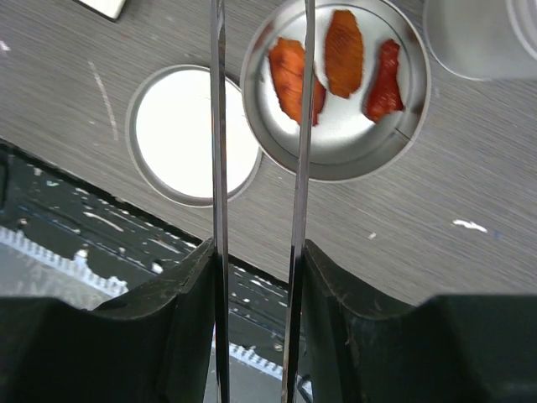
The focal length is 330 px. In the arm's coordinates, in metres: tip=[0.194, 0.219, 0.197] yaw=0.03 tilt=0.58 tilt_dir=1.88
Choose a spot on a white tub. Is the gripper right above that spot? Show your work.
White tub: pixel (478, 38)
Spot straight below the gripper: (295, 166)
Error right in the image ≈ 0.110 m
Error up in the image ≈ 0.096 m
Image right, in the arm's axes = (cos(yaw), sin(yaw)) = (cos(0.03), sin(0.03)) = (1.000, 0.030)
Image up, in the arm's axes = (-sin(yaw), cos(yaw)) = (-0.030, 1.000)
Move = error right · image right + error up · image up = 0.110 · (1.000, 0.030) + 0.096 · (-0.030, 1.000) = (0.107, 0.099) m
New position = tip + move = (0.194, 0.219) + (0.107, 0.099) = (0.301, 0.318) m
Length of the move = √(0.107² + 0.099²) = 0.146 m
Lined up (within 0.02 m)? 0.146 ≥ 0.02, so no
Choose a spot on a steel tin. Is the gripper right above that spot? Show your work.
Steel tin: pixel (336, 172)
Spot straight below the gripper: (295, 166)
Error right in the image ≈ 0.039 m
Error up in the image ≈ -0.002 m
Image right, in the arm's axes = (cos(yaw), sin(yaw)) = (cos(0.03), sin(0.03)) = (1.000, 0.030)
Image up, in the arm's axes = (-sin(yaw), cos(yaw)) = (-0.030, 1.000)
Move = error right · image right + error up · image up = 0.039 · (1.000, 0.030) + (-0.002) · (-0.030, 1.000) = (0.039, -0.001) m
New position = tip + move = (0.194, 0.219) + (0.039, -0.001) = (0.233, 0.218) m
Length of the move = √(0.039² + (-0.001)²) = 0.039 m
Lined up (within 0.02 m)? 0.039 ≥ 0.02, so no
